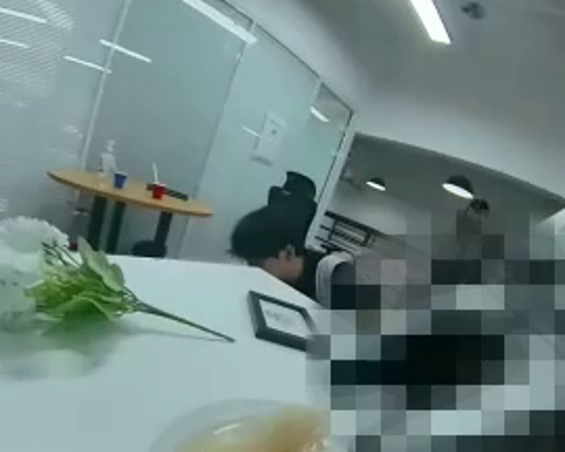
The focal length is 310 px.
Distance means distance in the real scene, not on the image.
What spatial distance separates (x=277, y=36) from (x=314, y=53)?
562 millimetres

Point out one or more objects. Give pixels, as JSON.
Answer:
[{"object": "plate", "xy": [208, 434]}]

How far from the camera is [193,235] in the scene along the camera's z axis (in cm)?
284.7

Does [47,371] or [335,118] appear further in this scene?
[335,118]

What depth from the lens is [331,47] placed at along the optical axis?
137.05 inches

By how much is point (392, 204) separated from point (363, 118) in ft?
3.960

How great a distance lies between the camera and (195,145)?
2.612 meters

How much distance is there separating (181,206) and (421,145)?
3159 mm

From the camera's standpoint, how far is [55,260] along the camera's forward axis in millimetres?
244

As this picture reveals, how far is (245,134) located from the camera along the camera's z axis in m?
2.987

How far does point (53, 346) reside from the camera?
21.1cm

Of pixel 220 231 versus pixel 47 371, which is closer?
pixel 47 371

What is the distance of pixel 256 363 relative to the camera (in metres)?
0.328

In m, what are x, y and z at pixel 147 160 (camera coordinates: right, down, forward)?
(-1.008, -0.541, 2.317)

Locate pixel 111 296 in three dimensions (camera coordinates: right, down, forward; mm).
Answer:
(-157, 61, 259)

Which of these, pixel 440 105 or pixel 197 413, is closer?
pixel 197 413

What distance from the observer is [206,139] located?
8.757 ft

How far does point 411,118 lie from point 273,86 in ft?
5.872
